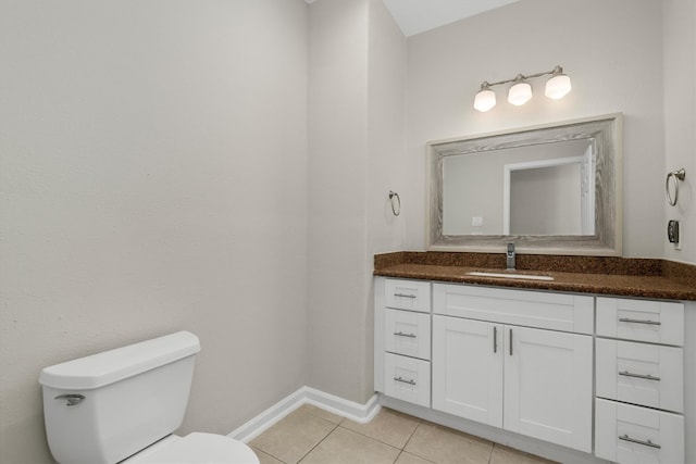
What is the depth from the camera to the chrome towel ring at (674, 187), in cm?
155.8
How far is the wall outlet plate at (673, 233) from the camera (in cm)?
154.6
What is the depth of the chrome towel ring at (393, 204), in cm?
226.0
